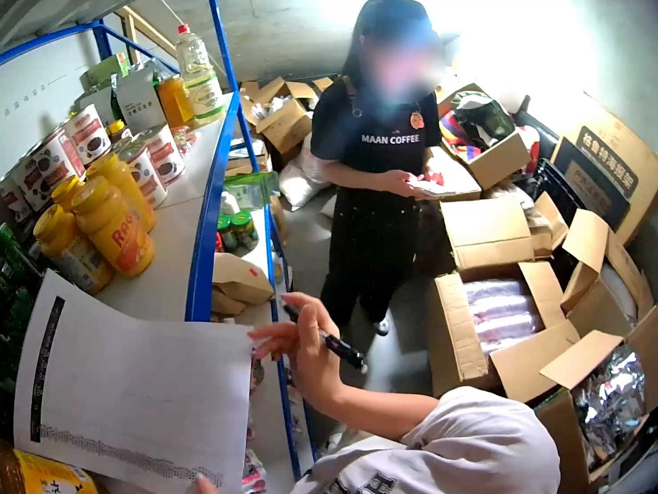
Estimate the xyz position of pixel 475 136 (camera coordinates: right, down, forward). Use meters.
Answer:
(0.882, -0.649, 1.373)

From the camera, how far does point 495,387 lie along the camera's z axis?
64.7 centimetres

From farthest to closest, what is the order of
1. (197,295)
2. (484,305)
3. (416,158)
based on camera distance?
(484,305) → (416,158) → (197,295)

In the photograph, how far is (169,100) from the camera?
23.37 inches

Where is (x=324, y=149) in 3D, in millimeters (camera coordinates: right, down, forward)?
(-13, -291, 780)

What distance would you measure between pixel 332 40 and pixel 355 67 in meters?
1.644

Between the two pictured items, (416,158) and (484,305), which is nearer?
(416,158)

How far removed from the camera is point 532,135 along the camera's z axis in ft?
4.135

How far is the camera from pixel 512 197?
1171mm

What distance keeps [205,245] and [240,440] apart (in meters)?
0.290

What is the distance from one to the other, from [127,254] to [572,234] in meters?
1.481

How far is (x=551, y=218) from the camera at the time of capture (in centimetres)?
113.7

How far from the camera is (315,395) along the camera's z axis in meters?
0.254

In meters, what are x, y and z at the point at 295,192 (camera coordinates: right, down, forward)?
(-0.272, -0.449, 2.201)

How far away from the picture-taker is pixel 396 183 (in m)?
0.691

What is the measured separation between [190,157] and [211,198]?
0.658 ft

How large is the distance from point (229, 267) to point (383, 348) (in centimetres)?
103.6

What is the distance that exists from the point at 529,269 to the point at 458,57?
1.652 metres

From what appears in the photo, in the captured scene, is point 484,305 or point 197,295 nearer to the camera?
point 197,295

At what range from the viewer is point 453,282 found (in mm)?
999

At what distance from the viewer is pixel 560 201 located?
111.0cm

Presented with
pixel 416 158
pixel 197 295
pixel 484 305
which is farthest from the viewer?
pixel 484 305
